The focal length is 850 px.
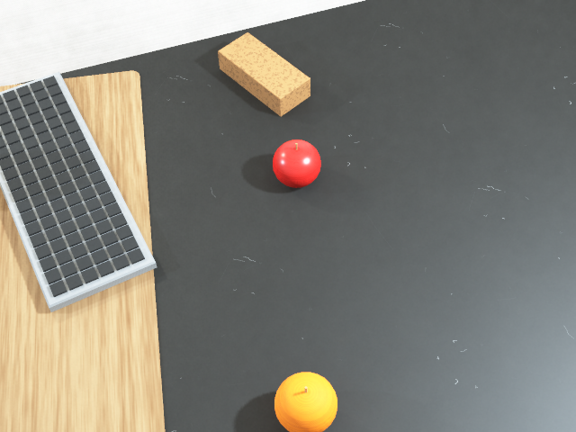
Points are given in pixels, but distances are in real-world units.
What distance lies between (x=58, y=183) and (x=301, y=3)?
646mm

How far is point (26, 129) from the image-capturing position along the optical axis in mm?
1111

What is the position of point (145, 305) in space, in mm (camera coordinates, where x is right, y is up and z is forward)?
(-163, -103, 971)

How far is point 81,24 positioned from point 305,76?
1.516 feet

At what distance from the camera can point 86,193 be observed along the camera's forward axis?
1046 millimetres

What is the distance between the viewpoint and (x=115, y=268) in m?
0.985

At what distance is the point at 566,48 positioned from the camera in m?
1.210

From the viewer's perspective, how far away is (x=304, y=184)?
1.045 m

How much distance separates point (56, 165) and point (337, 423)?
484 millimetres

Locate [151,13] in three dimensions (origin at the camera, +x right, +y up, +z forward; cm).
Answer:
(-22.8, 34.0, 142.0)

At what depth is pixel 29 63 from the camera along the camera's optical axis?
1418 mm

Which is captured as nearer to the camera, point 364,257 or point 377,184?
point 364,257

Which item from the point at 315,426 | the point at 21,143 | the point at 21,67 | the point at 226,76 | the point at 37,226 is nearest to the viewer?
the point at 315,426

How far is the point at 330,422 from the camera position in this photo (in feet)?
2.802

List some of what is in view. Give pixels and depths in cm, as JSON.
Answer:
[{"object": "box", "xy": [265, 74], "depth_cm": 114.0}]

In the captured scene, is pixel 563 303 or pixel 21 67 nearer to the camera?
pixel 563 303

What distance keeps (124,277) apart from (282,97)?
1.048 ft

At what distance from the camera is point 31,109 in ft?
3.713
